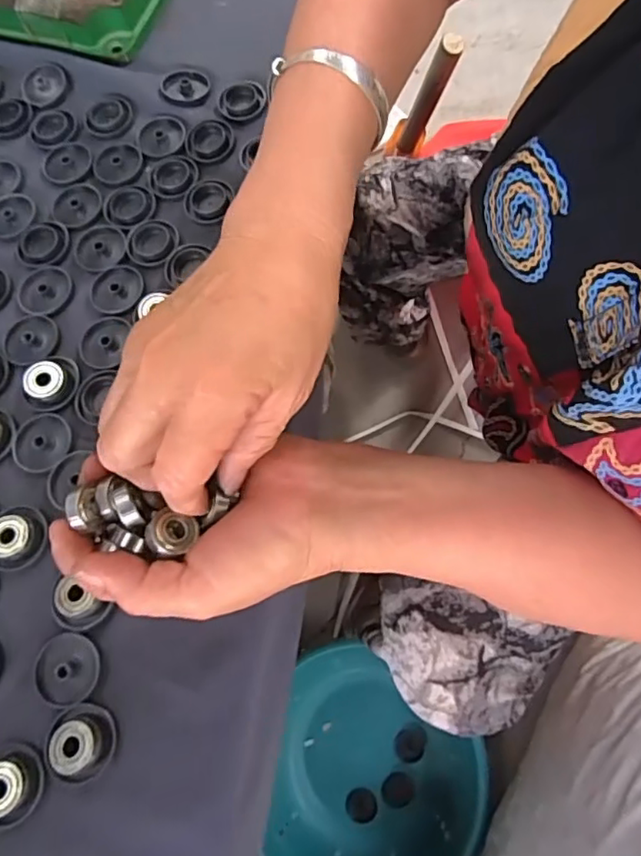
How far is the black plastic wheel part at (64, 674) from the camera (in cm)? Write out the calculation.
Endpoints: (67, 632), (67, 706)
Physical size ≈ 3.7 cm
Size in the image = 706 - 632 = 74 px
Focal length ≈ 580 px
Distance from the camera = focal length · physical size / size in the image = 580 · 3.7 / 74 = 29.0 cm
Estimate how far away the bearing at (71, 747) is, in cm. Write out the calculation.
Endpoints: (75, 716), (75, 780)
Physical size ≈ 3.1 cm
Size in the image = 780 - 716 = 64 px
Distance from the camera = focal length · physical size / size in the image = 580 · 3.1 / 64 = 28.1 cm
